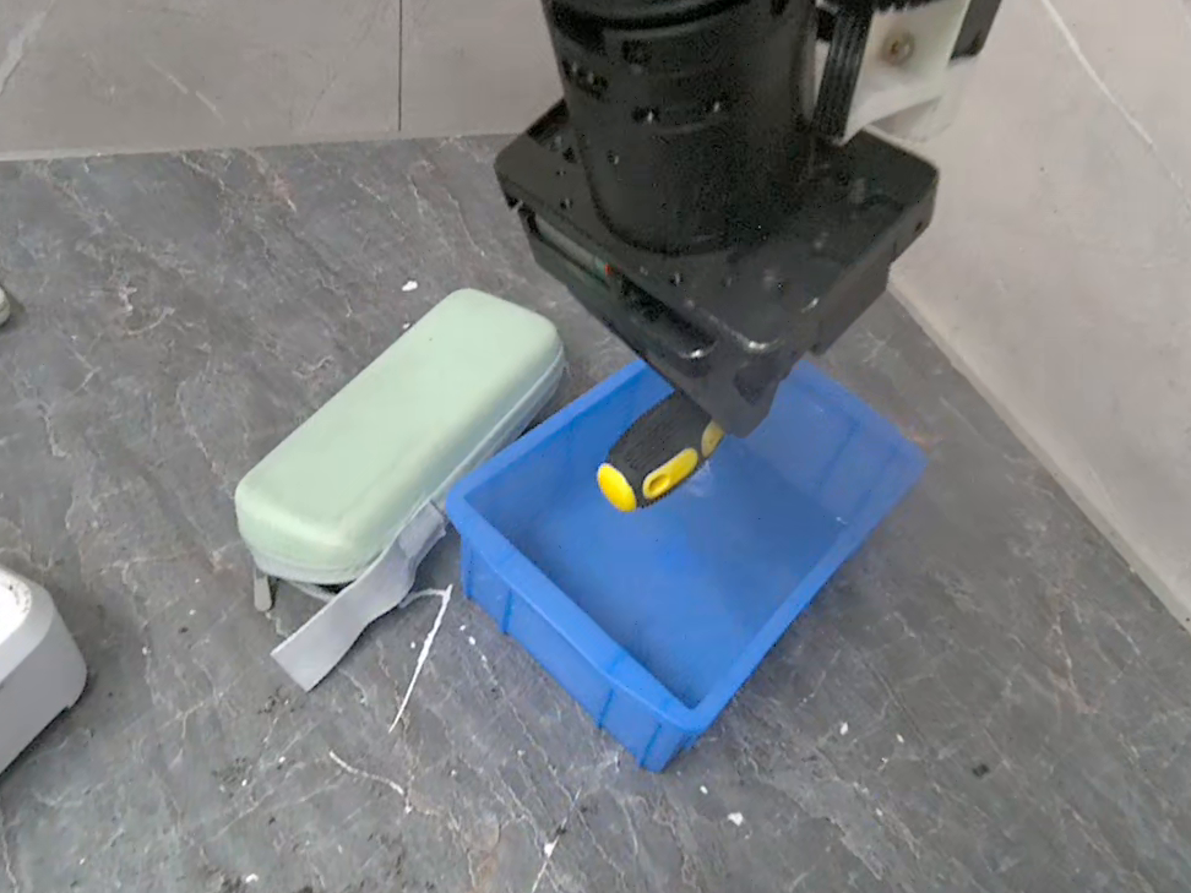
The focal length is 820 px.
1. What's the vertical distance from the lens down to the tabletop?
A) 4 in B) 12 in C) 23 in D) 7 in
B)
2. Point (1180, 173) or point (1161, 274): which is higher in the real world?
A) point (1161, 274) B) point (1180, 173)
B)
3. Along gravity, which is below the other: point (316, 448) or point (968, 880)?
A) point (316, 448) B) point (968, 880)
B)
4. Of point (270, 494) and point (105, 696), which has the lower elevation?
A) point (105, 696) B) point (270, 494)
A)
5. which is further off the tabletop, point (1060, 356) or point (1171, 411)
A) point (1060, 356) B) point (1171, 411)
B)
